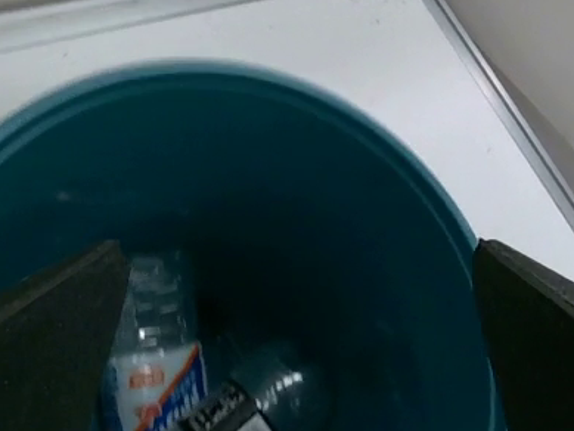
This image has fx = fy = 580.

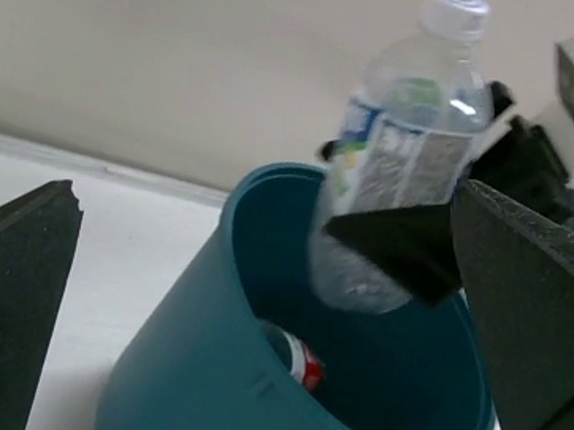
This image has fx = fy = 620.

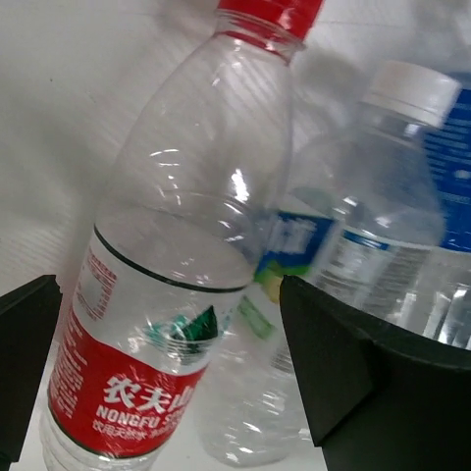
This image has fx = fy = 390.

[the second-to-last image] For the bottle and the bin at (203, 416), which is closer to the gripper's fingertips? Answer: bottle
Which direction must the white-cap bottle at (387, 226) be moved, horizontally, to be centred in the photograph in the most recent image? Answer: left
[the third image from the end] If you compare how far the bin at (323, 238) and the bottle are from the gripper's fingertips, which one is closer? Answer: bin
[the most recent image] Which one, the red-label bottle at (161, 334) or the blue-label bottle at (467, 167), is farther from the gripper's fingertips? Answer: blue-label bottle
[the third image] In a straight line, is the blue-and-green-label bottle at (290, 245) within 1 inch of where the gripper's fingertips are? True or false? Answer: False.
